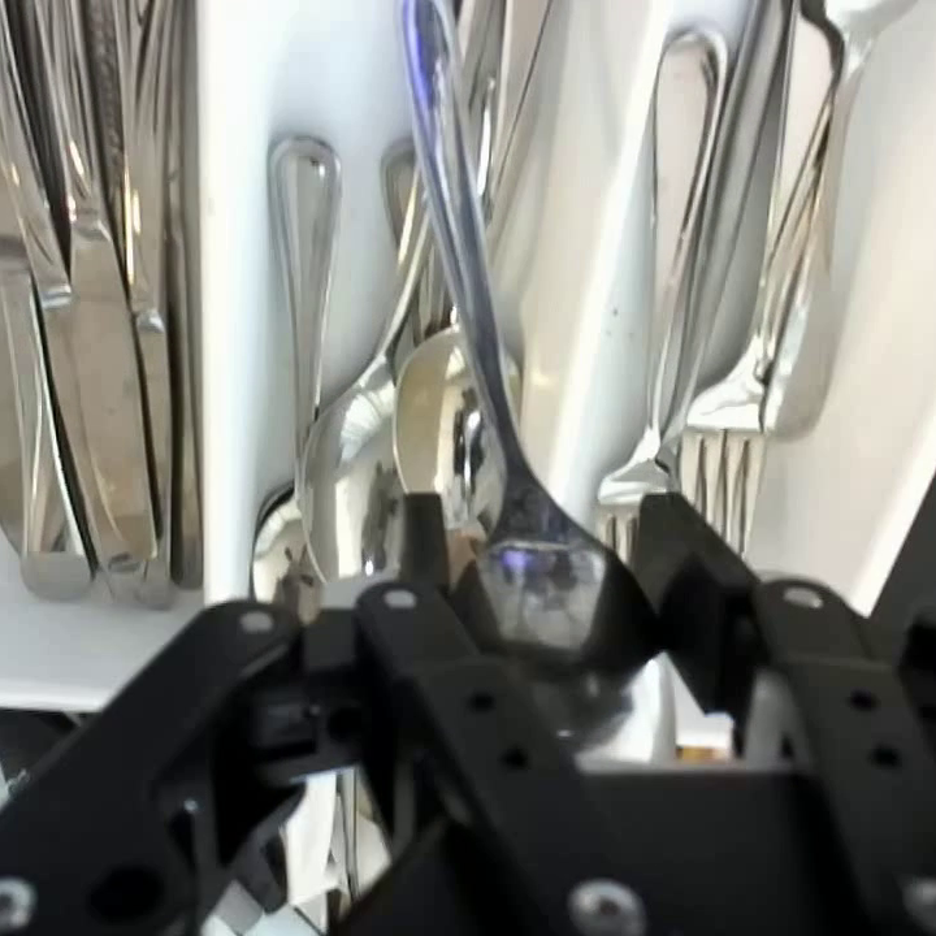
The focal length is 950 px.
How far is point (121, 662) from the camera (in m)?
0.303
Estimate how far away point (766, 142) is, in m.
0.244
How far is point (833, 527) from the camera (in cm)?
28.0
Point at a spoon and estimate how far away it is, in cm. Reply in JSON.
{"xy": [304, 186], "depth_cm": 25.2}
